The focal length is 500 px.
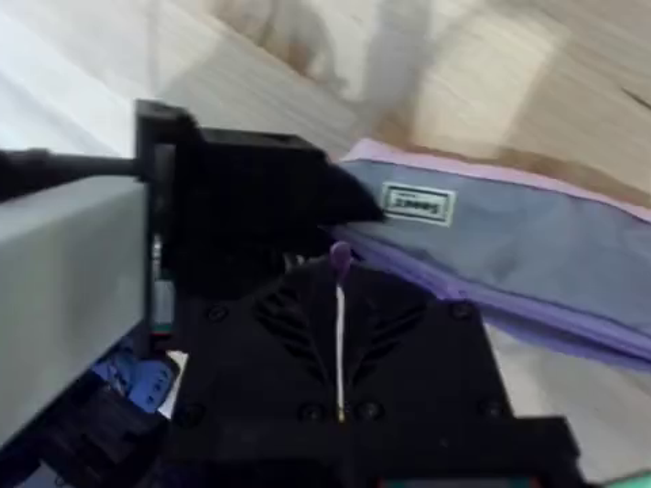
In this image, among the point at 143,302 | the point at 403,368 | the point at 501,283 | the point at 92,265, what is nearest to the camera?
the point at 403,368

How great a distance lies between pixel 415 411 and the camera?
0.370ft

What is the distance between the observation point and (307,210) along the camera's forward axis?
22.8 cm

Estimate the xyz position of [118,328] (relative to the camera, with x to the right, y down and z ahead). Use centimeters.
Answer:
(-7.2, 3.0, 17.6)

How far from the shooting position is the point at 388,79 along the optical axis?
0.302 m

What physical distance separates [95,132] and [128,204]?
0.270m

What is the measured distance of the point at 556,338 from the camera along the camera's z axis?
0.735 ft

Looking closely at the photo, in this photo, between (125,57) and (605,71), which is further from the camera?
(125,57)

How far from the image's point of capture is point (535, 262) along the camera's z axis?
0.232 metres

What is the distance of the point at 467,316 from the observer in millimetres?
142

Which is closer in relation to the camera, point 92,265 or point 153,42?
point 92,265

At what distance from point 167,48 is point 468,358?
31.4cm

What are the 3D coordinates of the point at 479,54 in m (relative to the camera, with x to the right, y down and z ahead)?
(0.088, -0.108, 0.279)

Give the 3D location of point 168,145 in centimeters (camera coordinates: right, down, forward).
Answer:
(-5.8, -3.7, 18.5)

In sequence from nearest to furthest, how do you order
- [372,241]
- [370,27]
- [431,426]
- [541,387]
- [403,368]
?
[431,426] → [403,368] → [372,241] → [370,27] → [541,387]

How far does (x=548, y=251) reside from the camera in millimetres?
235

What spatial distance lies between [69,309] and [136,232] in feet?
0.140

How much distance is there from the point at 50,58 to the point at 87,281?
1.043ft

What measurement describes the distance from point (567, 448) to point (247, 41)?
30.3 cm

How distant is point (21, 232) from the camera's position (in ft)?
0.383

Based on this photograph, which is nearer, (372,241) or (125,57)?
(372,241)

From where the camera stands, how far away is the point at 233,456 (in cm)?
9.6

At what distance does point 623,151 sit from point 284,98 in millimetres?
206
